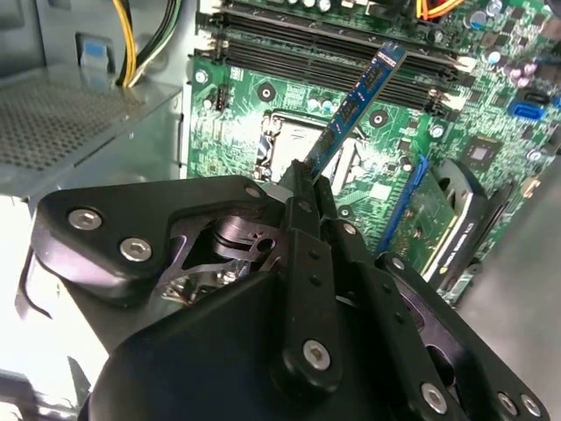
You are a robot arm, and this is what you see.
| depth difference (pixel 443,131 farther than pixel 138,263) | 0.154 meters |
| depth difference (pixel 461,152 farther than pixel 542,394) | 0.042 meters |
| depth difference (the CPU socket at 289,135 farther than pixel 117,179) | 0.060 meters |
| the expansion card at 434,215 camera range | 0.199 meters |
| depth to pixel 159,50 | 0.211 meters |
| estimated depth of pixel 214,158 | 0.255 meters |
